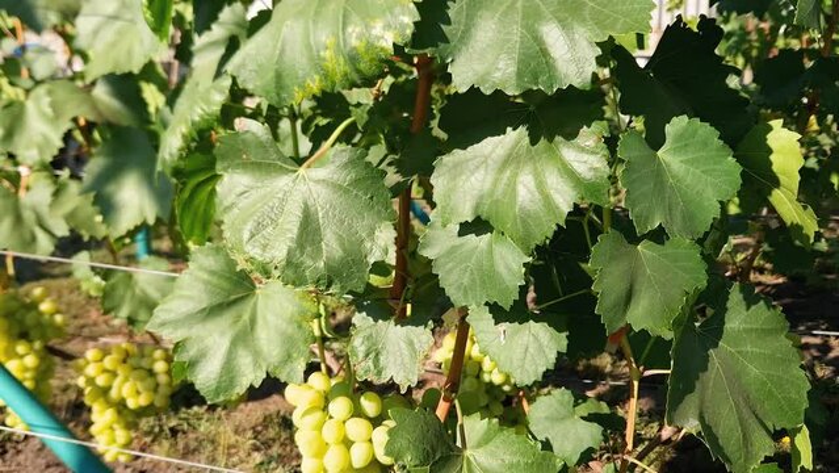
### What distance separates the vine stem located at [406, 193] from the camera?
A: 2219 millimeters
B: 1127 millimeters
C: 4368 millimeters
B

### How much distance separates the camera from the grape bunch located at [124, 390]?
A: 181 millimeters
B: 1551 millimeters
C: 758 millimeters
D: 370 millimeters
B

### The spot at [394, 22] vs the spot at [28, 124], which is nearer the lens?
A: the spot at [394, 22]
B: the spot at [28, 124]
A

### In three-dimensional space, how far apart are the green grape leaf located at [302, 210] and the vine stem located at [406, 193]?
A: 219 millimeters
B: 115 millimeters
B

### Would the green grape leaf located at [302, 210] be more than 2500 millimeters from the camera in this shot?
A: Yes
B: No
B

